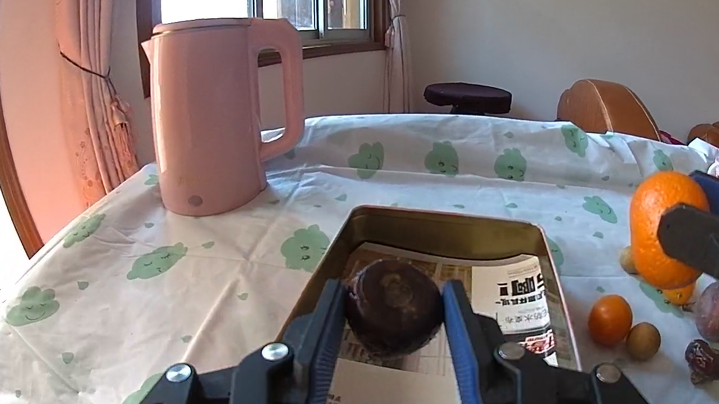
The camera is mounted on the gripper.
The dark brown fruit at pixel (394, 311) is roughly 0.034 m across.
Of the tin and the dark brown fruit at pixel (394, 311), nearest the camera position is the dark brown fruit.
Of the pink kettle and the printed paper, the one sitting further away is the pink kettle.
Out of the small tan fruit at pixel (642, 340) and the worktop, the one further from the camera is the worktop.
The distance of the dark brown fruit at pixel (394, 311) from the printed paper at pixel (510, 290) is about 0.152 m.
